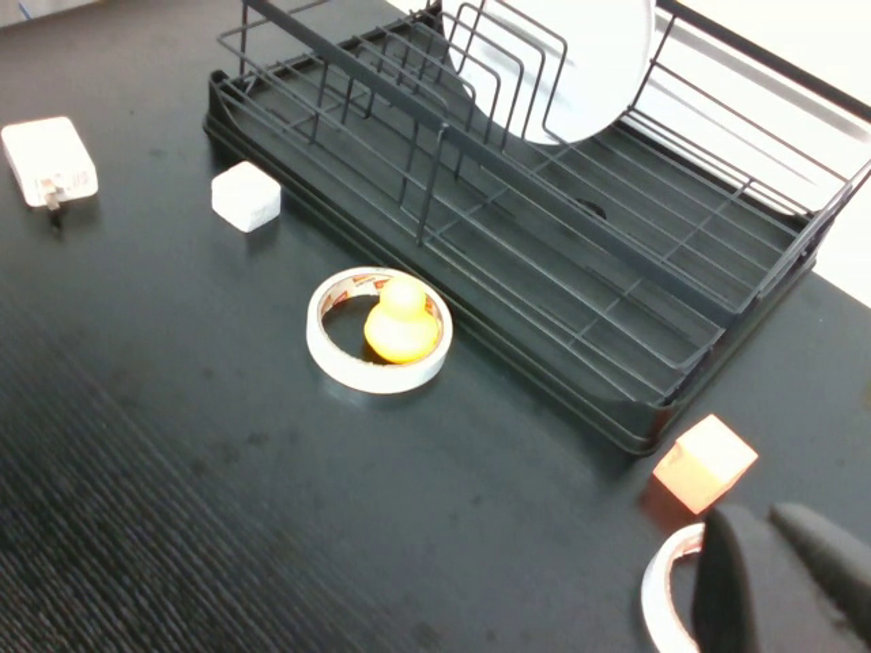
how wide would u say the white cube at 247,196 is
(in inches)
The width of the white cube at 247,196 is 1.8 inches.
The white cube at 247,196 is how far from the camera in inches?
The scene depth at the white cube at 247,196 is 22.5 inches.
